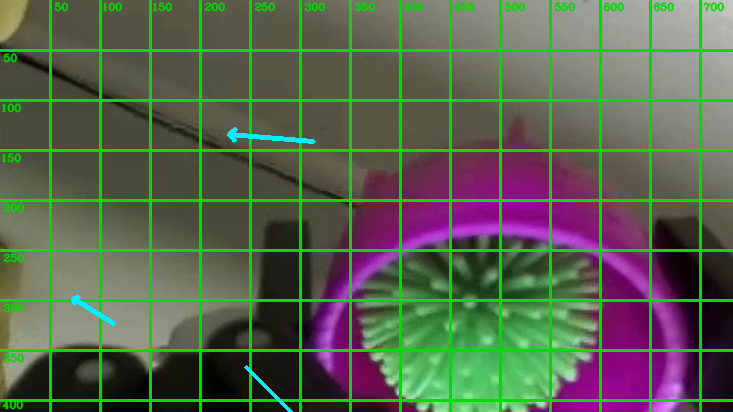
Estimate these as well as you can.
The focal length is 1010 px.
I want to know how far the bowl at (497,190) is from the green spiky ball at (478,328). 2.5 cm.
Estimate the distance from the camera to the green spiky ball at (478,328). 16.6 cm.
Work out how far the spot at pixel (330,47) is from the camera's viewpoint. 39.6 cm.
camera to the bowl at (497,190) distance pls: 15.4 cm.
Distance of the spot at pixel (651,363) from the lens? 16.2 cm.
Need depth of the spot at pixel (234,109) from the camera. 42.2 cm.
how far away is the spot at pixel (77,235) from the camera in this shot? 47.7 cm.
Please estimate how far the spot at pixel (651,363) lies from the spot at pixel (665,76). 25.1 cm.
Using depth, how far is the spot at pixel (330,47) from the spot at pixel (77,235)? 16.7 cm.
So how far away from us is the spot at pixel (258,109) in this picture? 42.0 cm.
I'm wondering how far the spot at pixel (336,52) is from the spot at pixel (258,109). 4.5 cm.
